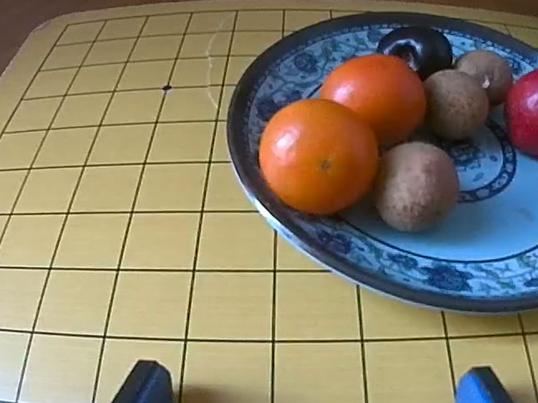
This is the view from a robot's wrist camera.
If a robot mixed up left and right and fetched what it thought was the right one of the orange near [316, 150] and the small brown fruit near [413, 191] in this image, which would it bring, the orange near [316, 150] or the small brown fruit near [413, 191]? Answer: the orange
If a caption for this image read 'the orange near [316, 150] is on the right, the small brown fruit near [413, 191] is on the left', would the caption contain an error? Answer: yes
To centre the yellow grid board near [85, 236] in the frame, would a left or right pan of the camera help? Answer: left
